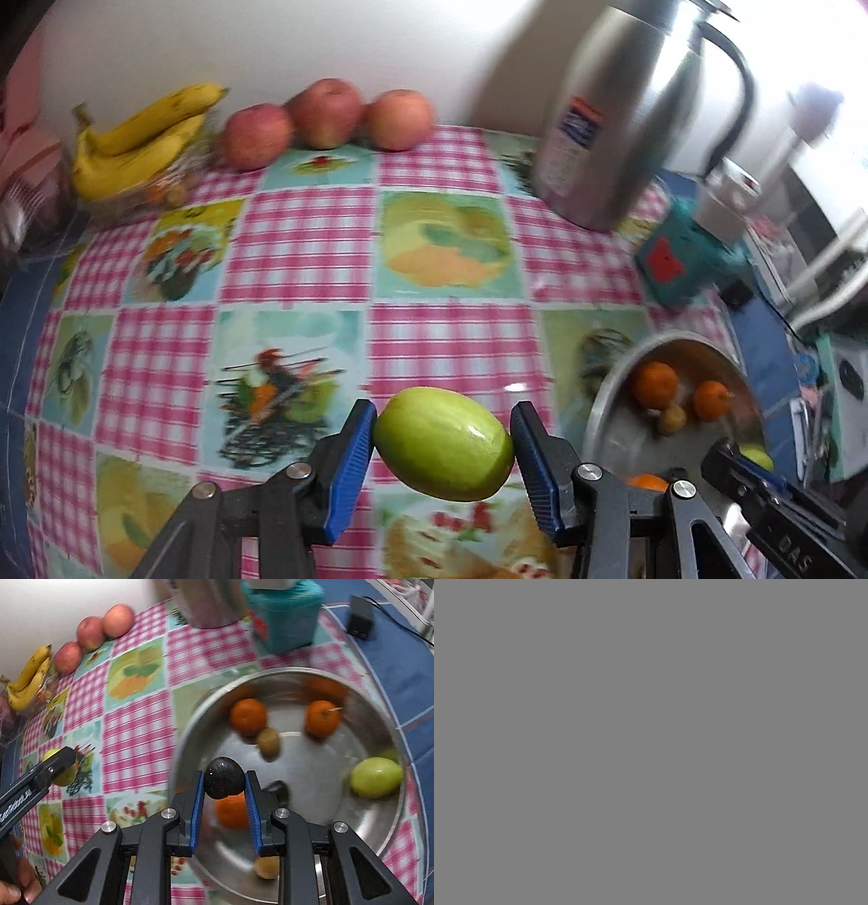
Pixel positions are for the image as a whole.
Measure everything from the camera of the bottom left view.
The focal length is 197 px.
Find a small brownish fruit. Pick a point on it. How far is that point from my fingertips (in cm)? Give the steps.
Where the fingertips would meet: pixel (224, 780), depth ≈ 12.9 cm
Small brownish fruit: pixel (268, 742), depth ≈ 18.0 cm
Ahead = object depth - fingertip depth = 18.0 - 12.9 = 5.1 cm
Right of the fingertips ≈ 4.2 cm
Down from the fingertips ≈ -2.1 cm
Straight-line distance = √(ahead² + right² + down²) = √(5.1² + 4.2² + (-2.1)²) = 6.9 cm
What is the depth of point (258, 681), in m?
0.20
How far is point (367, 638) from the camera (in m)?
0.21
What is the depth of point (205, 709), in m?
0.19
